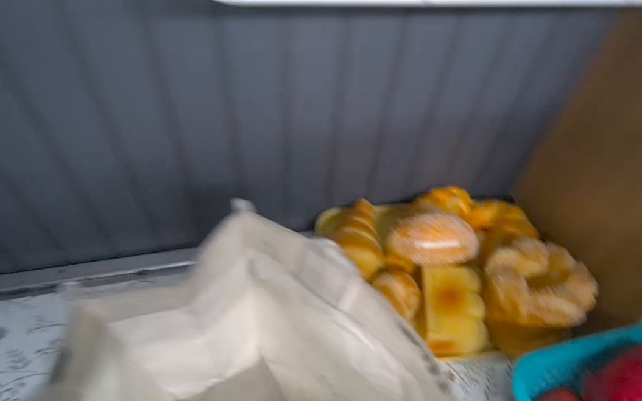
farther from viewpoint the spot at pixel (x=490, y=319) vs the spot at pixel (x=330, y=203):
the spot at pixel (x=330, y=203)
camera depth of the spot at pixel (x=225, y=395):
42.6 cm
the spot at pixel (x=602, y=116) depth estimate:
45.7 cm
